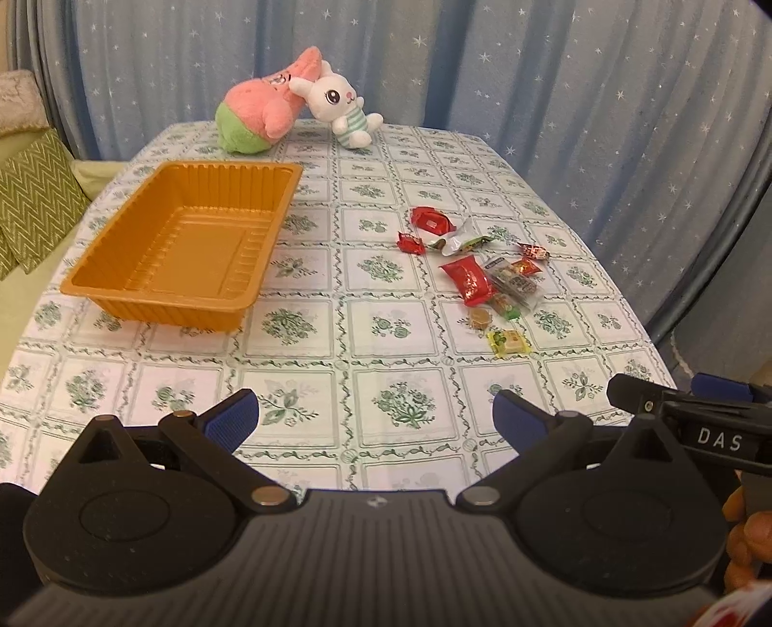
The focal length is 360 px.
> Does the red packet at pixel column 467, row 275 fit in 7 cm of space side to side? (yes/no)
yes
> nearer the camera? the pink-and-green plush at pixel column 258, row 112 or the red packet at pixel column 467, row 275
That would be the red packet.
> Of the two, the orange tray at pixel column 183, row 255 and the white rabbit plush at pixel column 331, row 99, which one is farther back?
Looks like the white rabbit plush.
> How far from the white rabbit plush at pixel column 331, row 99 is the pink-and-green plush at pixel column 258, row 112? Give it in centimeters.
roughly 13.1 cm
